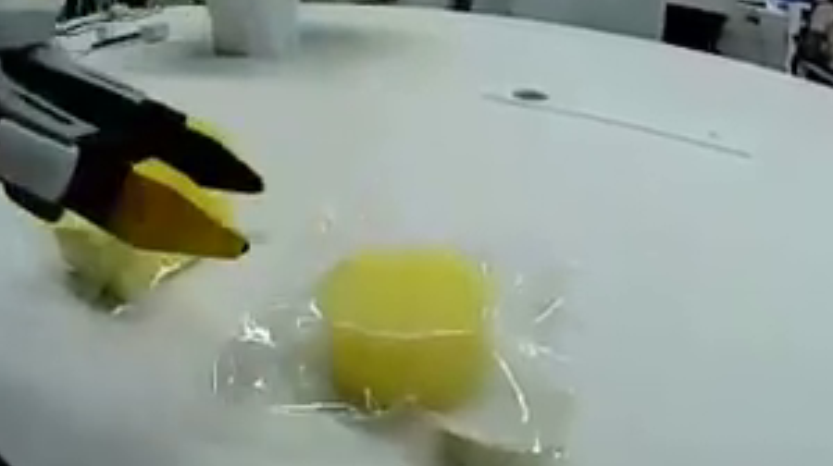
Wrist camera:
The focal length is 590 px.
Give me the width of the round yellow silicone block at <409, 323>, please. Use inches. Roughly 2.6 inches.
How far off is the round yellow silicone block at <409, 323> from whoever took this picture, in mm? It's roughly 231 millimeters from the lens.
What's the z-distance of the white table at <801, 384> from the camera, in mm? Estimated at 229 millimeters.
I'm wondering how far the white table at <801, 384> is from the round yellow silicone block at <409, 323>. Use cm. Straight line: 20.6 centimeters.
